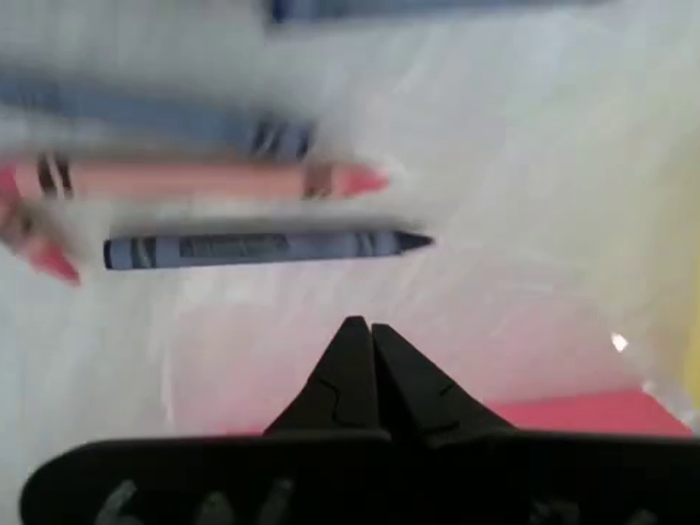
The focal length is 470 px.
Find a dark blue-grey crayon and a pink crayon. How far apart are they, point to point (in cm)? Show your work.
Dark blue-grey crayon: pixel (263, 248), depth ≈ 11.5 cm
Pink crayon: pixel (187, 180), depth ≈ 10.0 cm
Gap in the image plane ≈ 2.0 cm
Depth gap = 11.5 − 10.0 = 1.5 cm
Total distance = √(gap in the image plane² + depth gap²) = √(2.0² + 1.5²) = 2.5 cm
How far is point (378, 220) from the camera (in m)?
0.12
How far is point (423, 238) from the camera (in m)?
0.13
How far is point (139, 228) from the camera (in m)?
0.11
